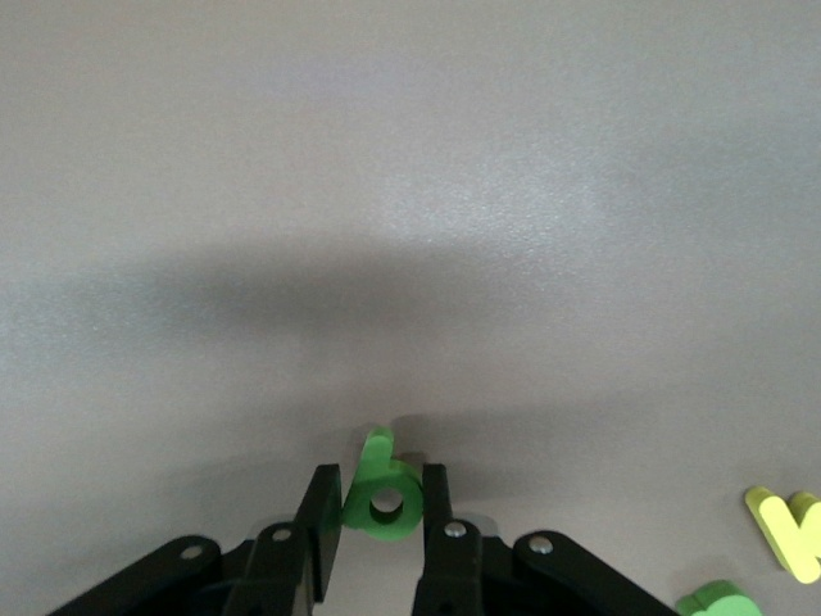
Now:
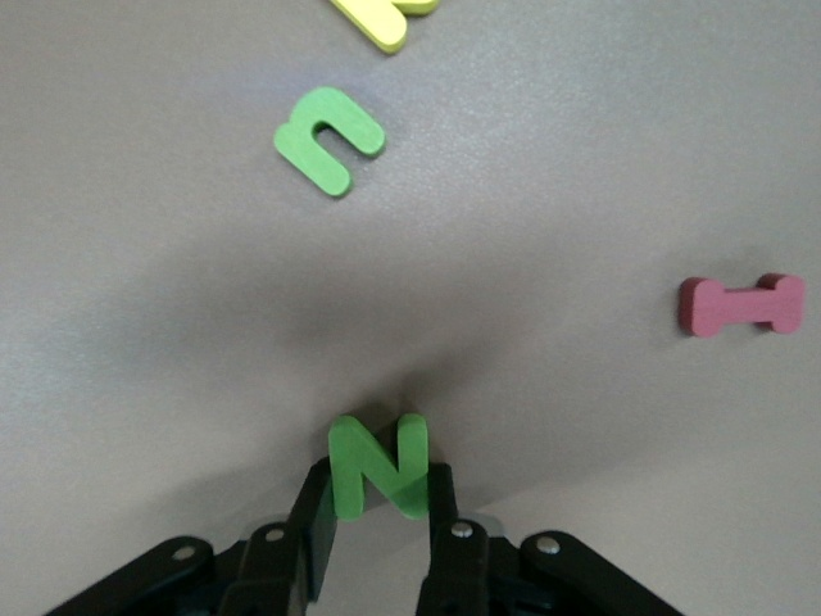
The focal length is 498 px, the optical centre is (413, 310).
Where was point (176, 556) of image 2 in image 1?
on the gripper
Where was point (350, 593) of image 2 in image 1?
out of view
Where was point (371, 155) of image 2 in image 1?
out of view
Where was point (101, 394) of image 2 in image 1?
out of view
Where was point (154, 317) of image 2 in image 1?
out of view
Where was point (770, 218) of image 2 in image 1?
out of view
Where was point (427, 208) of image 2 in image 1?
out of view
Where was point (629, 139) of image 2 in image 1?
out of view
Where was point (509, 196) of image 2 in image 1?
out of view
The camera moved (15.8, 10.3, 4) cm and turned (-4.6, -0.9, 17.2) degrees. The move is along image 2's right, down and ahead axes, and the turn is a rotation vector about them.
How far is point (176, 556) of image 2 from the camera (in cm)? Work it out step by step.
In image 1: it moves with the camera, so can't triangulate
Depth ~ 10.6 cm
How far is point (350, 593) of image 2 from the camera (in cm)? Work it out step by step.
In image 1: out of view, so can't triangulate
Depth ~ 16.2 cm
